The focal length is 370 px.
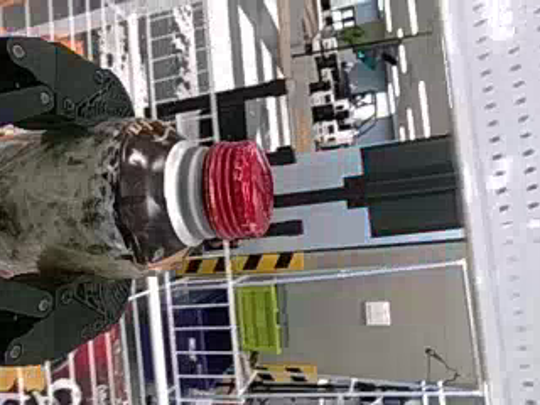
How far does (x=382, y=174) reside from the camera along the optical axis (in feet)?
4.073

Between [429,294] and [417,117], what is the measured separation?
582.4 centimetres

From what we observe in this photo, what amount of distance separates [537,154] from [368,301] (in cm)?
172.5

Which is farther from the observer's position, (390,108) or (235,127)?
(390,108)

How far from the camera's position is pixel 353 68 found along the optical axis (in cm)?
806.1

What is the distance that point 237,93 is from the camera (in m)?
1.639

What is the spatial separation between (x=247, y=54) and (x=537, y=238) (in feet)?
14.099

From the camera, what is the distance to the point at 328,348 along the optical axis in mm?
1993

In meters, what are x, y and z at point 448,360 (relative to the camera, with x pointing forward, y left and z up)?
(1.823, -0.884, -0.785)

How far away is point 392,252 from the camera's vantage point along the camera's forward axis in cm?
193.6

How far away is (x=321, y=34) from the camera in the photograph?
26.943ft

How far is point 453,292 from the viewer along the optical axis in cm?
181.5

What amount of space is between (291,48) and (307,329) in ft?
19.250

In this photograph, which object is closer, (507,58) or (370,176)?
(507,58)

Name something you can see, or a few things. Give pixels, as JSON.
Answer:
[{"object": "red-capped bottle", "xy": [64, 198]}]

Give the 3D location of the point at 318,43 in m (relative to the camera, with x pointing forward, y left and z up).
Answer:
(8.240, -1.082, 3.607)

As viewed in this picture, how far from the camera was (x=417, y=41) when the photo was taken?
679.1cm
